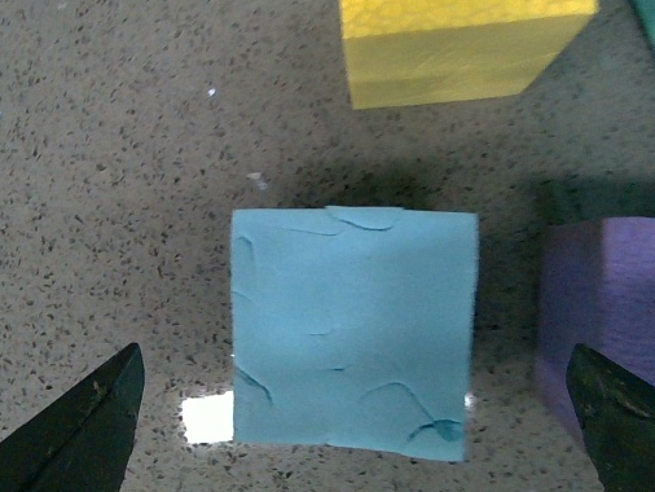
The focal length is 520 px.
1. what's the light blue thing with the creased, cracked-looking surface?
it looks like a light blue block with a square top.
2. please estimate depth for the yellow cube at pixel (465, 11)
approximately 0.117 m
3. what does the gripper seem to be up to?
lining up to grasp a block
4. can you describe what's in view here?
a few colourful blocks sit on a speckled grey surface, with a light blue one in the middle, a yellow one at the top and a purple one on the right. two dark gripper fingers reach in from the lower corners, and there's a bright reflection on the surface. a bit of something green shows in the top right corner.
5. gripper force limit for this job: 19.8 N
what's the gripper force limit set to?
the gripper force limit is set to 19.8 N.
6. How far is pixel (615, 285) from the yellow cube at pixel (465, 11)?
approximately 0.071 m
